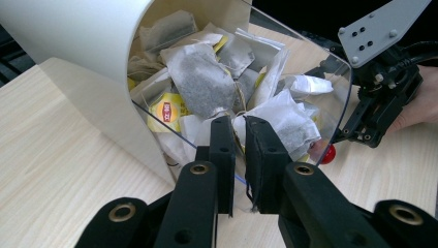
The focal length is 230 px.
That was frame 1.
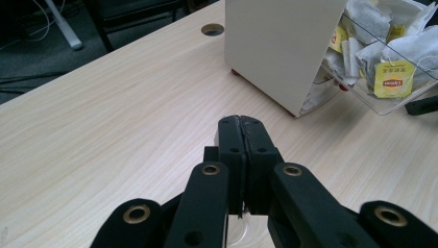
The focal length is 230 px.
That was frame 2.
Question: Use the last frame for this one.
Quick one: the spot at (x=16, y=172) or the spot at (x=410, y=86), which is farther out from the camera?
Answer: the spot at (x=16, y=172)

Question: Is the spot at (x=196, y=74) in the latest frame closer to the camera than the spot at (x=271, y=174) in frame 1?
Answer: no

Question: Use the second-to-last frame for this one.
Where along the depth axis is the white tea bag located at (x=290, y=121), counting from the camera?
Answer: about 14.0 cm

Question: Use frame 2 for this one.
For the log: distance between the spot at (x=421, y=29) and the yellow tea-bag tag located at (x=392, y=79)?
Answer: about 6.3 cm

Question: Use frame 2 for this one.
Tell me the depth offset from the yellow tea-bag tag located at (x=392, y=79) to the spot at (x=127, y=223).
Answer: about -15.5 cm

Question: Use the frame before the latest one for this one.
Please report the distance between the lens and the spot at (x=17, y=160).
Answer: about 28.9 cm

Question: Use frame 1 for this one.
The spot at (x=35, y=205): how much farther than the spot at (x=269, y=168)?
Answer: about 17.8 cm

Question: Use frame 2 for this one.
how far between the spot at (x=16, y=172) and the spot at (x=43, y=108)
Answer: about 11.0 cm

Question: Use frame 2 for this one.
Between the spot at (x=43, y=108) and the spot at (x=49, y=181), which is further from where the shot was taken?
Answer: the spot at (x=43, y=108)

